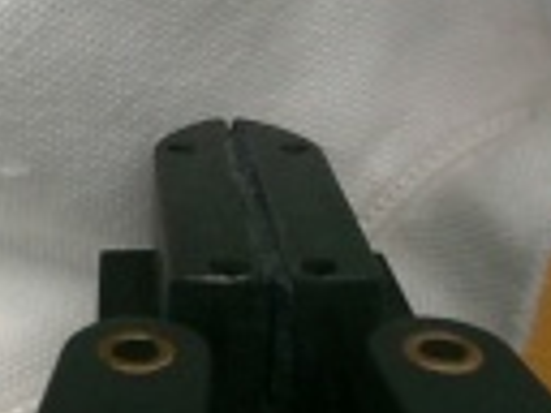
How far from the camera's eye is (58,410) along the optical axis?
0.063 metres

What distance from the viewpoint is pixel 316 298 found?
0.077 m

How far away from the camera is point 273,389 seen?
0.078 m

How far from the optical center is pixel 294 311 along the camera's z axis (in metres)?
0.077

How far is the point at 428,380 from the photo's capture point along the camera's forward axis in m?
0.069

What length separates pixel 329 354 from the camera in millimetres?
78

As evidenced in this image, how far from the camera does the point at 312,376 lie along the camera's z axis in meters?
0.078
